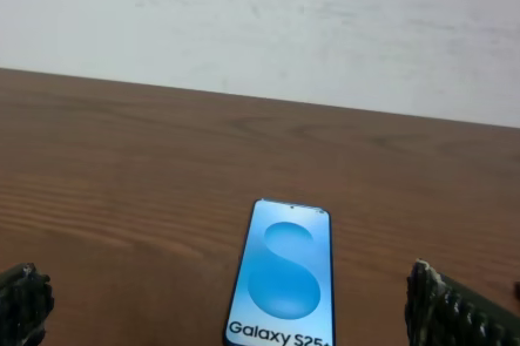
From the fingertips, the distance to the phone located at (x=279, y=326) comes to 19 centimetres.
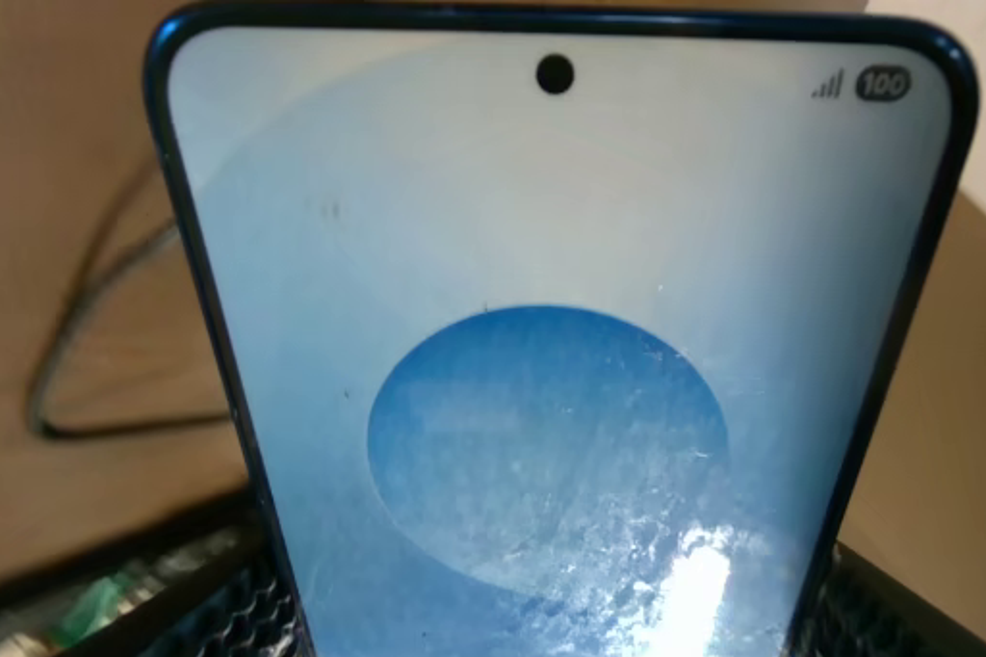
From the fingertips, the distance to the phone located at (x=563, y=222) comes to 6 centimetres.
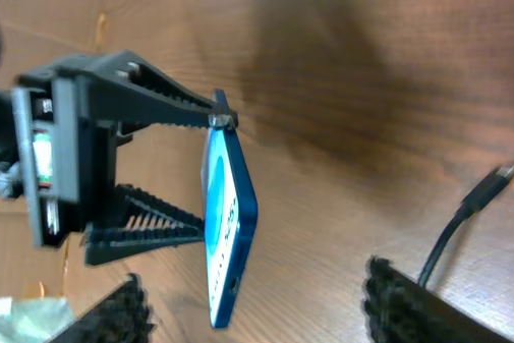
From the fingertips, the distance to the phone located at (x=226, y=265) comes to 4 centimetres.
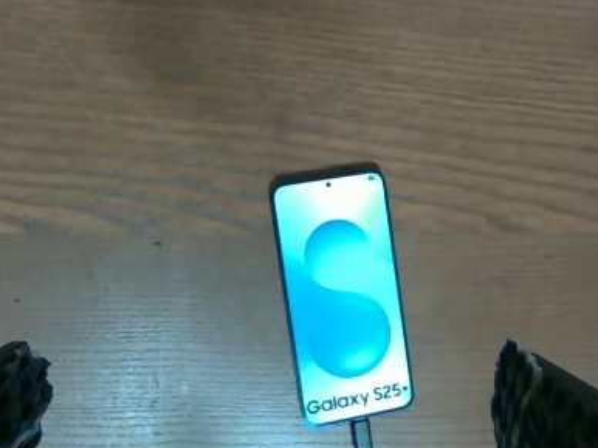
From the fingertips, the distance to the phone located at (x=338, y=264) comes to 23 centimetres.
